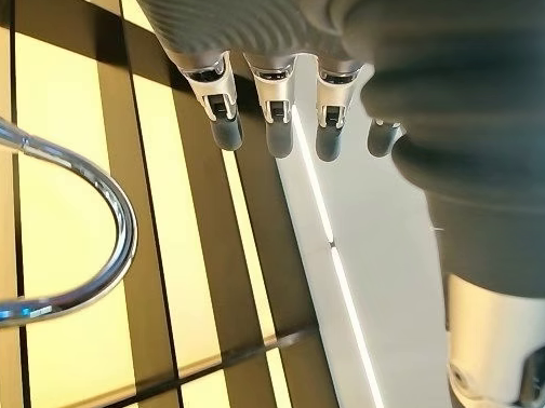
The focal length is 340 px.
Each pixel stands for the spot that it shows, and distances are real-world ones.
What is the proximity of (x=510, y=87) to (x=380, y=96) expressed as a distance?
0.83 inches

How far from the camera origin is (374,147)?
0.584 feet

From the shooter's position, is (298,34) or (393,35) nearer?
(393,35)

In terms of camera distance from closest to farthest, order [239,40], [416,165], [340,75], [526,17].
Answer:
1. [526,17]
2. [416,165]
3. [239,40]
4. [340,75]

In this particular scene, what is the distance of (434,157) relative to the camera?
0.205 feet

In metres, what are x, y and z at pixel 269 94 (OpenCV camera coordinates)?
(-0.001, -0.052, 0.165)

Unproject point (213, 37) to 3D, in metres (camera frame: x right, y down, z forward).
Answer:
(-0.015, -0.044, 0.093)

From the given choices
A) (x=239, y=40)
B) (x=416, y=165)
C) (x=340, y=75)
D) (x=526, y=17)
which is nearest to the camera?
(x=526, y=17)

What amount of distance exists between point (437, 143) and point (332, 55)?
45 millimetres

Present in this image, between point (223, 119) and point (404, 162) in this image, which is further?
point (223, 119)

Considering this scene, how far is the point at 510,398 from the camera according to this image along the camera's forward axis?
0.264 feet

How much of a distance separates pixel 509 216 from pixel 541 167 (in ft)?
0.034

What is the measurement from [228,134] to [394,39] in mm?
124

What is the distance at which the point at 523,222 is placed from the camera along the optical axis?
5.8 cm

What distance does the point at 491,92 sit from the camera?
0.169ft

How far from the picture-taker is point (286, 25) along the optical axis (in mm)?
82

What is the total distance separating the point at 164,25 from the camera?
0.093m

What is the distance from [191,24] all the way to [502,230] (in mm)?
86

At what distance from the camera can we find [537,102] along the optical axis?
50mm

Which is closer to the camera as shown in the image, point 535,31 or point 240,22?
point 535,31

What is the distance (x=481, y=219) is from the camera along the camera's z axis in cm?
6.2

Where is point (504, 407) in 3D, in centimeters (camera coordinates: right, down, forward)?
(6.1, 5.4, 8.3)
